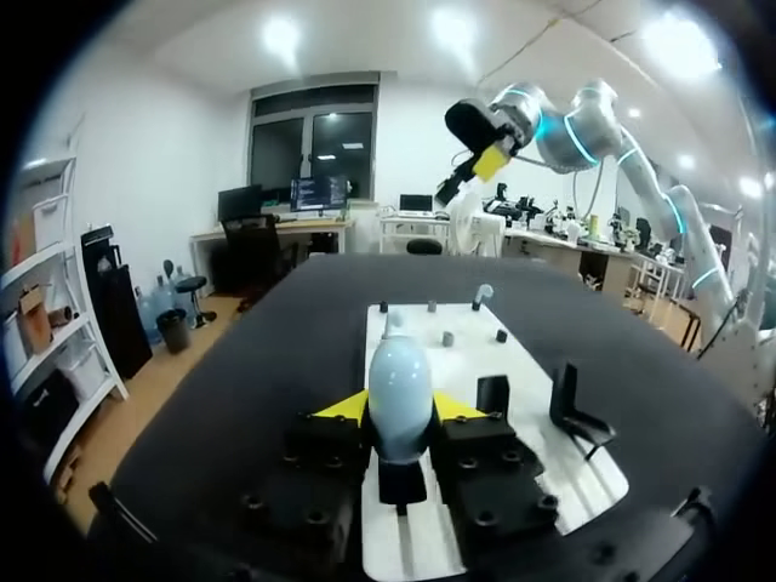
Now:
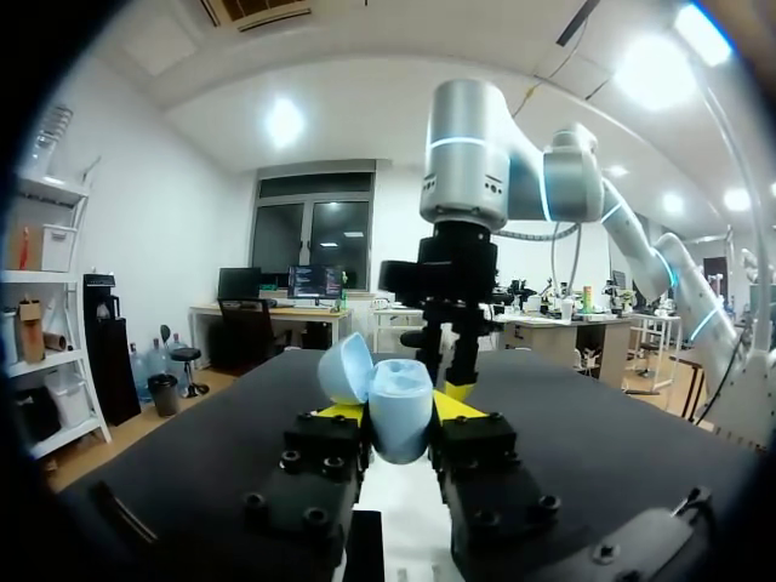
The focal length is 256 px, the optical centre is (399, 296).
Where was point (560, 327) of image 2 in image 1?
[566, 249]
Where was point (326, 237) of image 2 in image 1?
[328, 149]
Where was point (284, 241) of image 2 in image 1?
[283, 156]
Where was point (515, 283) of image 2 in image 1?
[524, 199]
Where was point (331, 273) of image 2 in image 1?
[335, 183]
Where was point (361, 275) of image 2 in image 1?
[365, 185]
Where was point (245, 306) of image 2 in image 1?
[247, 224]
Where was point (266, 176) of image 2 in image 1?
[261, 95]
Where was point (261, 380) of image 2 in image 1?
[298, 285]
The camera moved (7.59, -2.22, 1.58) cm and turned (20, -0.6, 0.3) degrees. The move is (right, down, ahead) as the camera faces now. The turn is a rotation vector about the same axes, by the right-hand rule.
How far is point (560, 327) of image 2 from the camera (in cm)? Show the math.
Match in image 1: (566, 249)
Lens distortion: too large to triangulate
Depth by eye: about 135.8 cm
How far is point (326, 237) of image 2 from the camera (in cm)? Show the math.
Match in image 1: (328, 149)
Lens distortion: too large to triangulate
Depth by eye: about 287.5 cm
